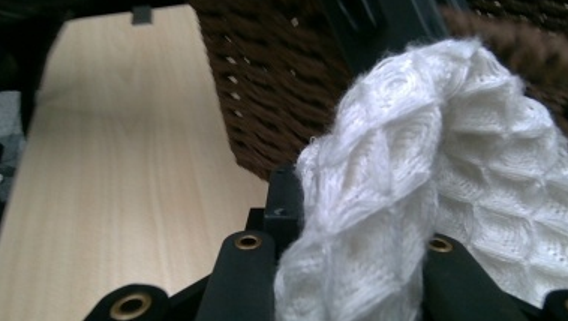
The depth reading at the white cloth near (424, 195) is 2.5 inches.
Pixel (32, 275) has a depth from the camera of 6.4 inches.
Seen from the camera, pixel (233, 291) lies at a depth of 2.4 inches.
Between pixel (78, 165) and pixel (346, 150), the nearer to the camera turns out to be pixel (346, 150).
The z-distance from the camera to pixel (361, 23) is 3.2 inches.
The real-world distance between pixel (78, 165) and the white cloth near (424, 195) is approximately 8.7 inches.
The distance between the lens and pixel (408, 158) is 2.4 inches.
